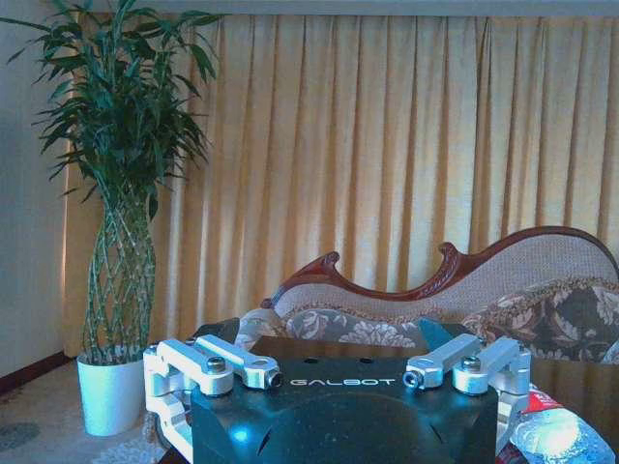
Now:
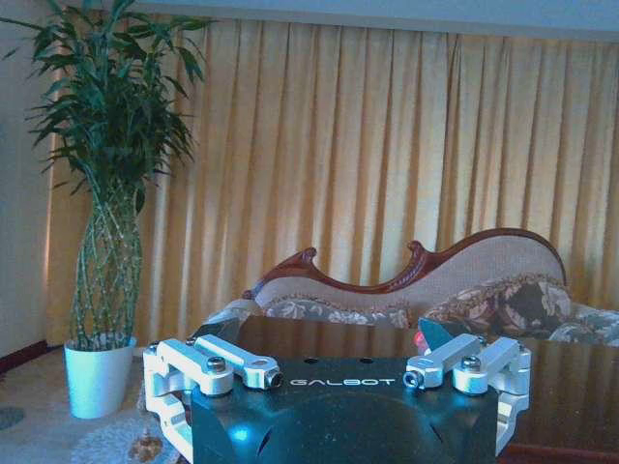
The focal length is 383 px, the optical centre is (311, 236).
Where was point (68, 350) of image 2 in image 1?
[80, 364]
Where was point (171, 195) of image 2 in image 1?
[187, 200]
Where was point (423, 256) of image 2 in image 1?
[455, 259]
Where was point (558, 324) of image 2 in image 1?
[618, 335]
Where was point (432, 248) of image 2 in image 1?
[466, 250]
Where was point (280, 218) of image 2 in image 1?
[300, 221]
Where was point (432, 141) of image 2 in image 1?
[462, 134]
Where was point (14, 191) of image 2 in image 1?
[28, 200]
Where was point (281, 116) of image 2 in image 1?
[299, 113]
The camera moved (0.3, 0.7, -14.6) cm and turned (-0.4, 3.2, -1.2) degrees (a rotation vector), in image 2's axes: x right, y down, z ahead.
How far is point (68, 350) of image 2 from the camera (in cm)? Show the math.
In image 1: (80, 364)
Lens distortion: small
Without the rotation = (80, 364) rotated by (0.4, -3.2, 1.2) degrees = (48, 360)
Parallax in x = 48 − 68 = -20 px
Pixels from centre = 48 − 311 = -263 px
Depth = (focal length × move right − pixels from centre × move ahead) / parallax = (383 × 0.3 − (-263) × (-14.6)) / (-20) = (114.9 − 3839.8) / (-20) = -3724.9 / (-20) = 186.2 cm
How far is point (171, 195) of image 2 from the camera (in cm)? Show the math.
In image 1: (187, 200)
Lens distortion: small
Without the rotation = (187, 200) rotated by (0.4, -3.2, 1.2) degrees = (164, 194)
Parallax in x = 164 − 171 = -7 px, too small to triangulate
Estimated depth ≈ 257.1 cm
